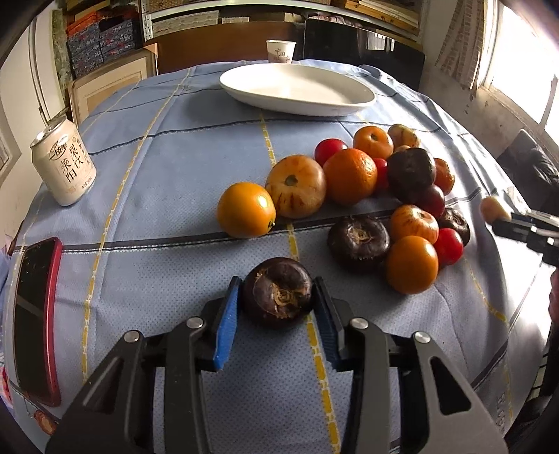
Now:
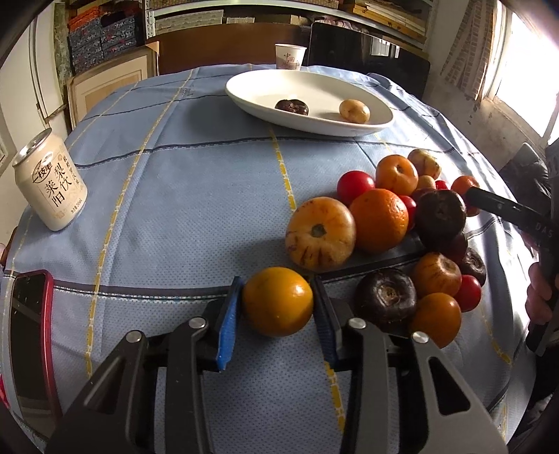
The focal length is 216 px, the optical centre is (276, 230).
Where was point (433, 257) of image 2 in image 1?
[406, 207]
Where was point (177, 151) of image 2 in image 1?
[177, 134]
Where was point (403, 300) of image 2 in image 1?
[374, 240]
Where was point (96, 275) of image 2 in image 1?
[102, 235]
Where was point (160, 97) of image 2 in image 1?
[160, 93]
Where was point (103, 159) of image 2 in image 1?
[110, 146]
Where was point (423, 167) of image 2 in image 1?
[402, 138]
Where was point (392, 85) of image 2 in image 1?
[382, 74]
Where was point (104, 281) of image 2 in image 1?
[109, 238]
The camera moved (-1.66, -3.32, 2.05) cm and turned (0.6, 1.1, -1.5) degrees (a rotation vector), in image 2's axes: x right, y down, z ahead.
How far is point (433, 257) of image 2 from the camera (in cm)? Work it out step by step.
In image 1: (406, 207)
Lens distortion: too large to triangulate
Depth by eye: about 12.3 cm
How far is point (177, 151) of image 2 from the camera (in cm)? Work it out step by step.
In image 1: (177, 134)
Lens distortion: too large to triangulate
Depth by eye: about 20.6 cm
